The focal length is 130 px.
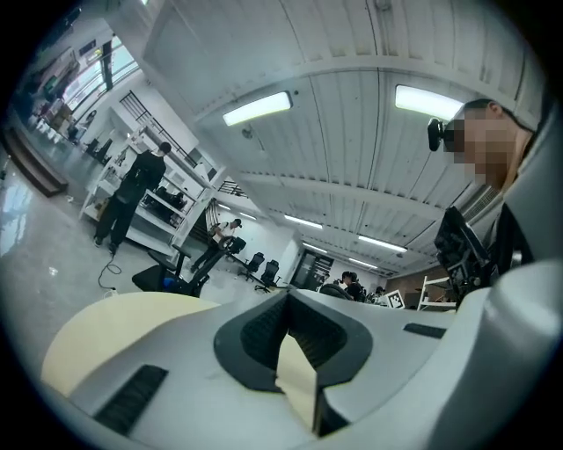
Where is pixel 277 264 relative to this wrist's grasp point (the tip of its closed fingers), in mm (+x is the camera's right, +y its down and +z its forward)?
(-223, 1423, 4501)

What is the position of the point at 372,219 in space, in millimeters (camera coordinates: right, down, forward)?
(2083, -84, 2775)

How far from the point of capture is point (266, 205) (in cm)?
510.3

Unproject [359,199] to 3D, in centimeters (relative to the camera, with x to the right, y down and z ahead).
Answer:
(141.0, -42.8, 226.2)

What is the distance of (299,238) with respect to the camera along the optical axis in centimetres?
581.1

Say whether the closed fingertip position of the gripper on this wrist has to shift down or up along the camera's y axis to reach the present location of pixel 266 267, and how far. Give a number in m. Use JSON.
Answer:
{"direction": "down", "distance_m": 1.520}

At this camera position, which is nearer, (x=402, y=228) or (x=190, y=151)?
(x=402, y=228)

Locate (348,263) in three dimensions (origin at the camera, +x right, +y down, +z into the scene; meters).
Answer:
(2.944, 1.829, 5.515)

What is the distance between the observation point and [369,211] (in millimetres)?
2596

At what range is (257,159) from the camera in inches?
110.65

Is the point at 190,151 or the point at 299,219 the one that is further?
the point at 190,151

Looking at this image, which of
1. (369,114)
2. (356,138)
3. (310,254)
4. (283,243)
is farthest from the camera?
(310,254)

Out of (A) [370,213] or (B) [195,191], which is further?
(B) [195,191]

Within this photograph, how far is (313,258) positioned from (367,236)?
3.374m

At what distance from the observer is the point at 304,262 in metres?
5.924

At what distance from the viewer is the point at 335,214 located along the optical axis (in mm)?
3439

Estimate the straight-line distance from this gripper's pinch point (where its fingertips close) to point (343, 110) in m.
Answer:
1.876

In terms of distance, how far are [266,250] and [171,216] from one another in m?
4.404

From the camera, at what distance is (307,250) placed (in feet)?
20.230

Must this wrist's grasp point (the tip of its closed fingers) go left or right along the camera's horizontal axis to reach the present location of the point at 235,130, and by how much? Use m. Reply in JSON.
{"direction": "left", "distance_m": 0.954}

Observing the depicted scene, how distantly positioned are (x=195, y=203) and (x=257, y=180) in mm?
1667

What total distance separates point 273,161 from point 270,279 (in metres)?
3.685

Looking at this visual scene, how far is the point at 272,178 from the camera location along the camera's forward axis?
10.316 feet

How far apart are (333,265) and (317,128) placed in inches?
215.23

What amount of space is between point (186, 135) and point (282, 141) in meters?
7.785

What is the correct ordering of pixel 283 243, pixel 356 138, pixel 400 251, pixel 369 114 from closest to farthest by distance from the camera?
pixel 369 114 < pixel 356 138 < pixel 400 251 < pixel 283 243

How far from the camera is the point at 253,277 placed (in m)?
4.996
